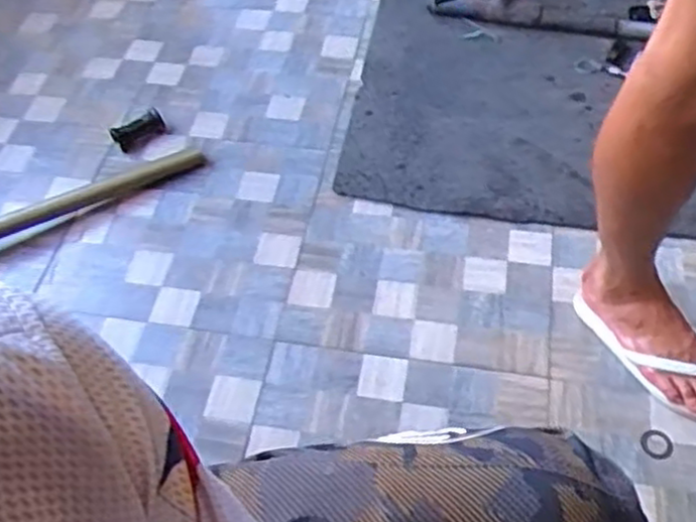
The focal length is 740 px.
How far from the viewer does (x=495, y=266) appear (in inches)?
45.58

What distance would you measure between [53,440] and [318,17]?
1406 mm

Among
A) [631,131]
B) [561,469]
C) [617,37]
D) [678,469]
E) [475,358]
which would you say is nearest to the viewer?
[561,469]

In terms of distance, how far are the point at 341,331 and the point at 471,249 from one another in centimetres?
25.1

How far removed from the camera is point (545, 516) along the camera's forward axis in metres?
0.445

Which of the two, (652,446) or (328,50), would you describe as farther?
(328,50)

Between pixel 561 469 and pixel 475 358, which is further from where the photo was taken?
pixel 475 358

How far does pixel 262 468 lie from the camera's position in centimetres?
53.3

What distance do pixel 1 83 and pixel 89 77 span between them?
18.0 centimetres

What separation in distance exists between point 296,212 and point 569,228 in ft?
1.469

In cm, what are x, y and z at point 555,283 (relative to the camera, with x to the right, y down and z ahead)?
(31.6, 3.5, 113.1)

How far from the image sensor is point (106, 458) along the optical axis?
250 mm

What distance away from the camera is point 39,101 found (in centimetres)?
140.9

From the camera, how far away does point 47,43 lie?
4.887 ft

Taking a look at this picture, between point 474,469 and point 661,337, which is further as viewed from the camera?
point 661,337

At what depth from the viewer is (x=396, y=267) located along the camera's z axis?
3.827 ft

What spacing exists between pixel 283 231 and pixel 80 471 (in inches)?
38.69

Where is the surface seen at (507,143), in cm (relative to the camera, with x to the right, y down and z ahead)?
(28.4, -20.9, 131.6)

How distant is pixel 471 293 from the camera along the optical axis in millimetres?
1136

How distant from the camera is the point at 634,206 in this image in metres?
0.826

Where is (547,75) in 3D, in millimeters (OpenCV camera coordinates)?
(380, -355, 1414)

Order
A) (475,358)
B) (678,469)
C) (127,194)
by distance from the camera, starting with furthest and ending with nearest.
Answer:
(127,194)
(475,358)
(678,469)

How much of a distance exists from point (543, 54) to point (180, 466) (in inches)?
51.78
